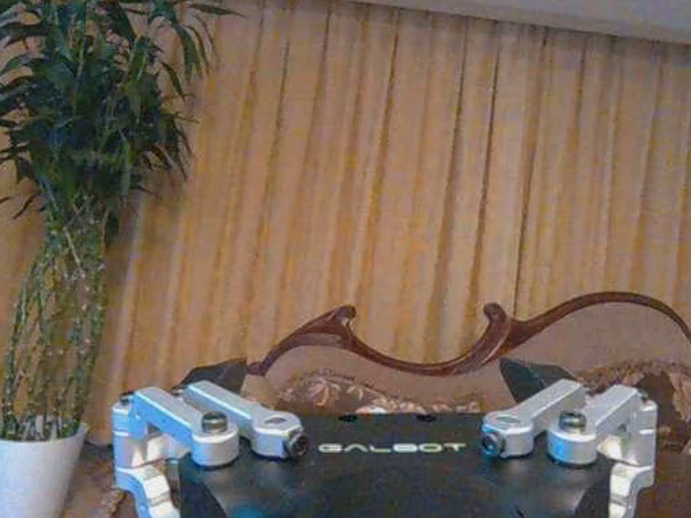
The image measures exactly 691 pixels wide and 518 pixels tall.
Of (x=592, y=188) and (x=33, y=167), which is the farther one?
(x=592, y=188)

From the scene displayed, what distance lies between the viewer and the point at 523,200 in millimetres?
2579

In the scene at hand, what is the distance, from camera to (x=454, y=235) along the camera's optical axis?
254.3 cm

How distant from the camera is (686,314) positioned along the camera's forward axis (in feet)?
8.431

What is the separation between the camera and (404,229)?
2.571 m

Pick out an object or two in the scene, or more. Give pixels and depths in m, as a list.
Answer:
- pot (26,483): 1.788 m

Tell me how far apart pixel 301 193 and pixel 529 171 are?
3.655 feet

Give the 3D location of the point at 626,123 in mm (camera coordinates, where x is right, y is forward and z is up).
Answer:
(1388, 2607, 672)

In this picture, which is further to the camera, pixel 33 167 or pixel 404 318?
pixel 404 318

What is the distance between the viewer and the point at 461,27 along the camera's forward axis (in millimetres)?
2599

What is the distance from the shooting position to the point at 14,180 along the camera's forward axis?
99.40 inches

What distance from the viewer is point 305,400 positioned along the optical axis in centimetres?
172.6

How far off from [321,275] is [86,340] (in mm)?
1042

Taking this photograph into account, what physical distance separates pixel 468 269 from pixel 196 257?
4.266 ft

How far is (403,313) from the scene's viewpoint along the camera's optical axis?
2567 millimetres

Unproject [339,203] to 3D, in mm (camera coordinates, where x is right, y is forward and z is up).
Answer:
(-29, 2566, 268)

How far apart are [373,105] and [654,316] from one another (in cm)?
152.5
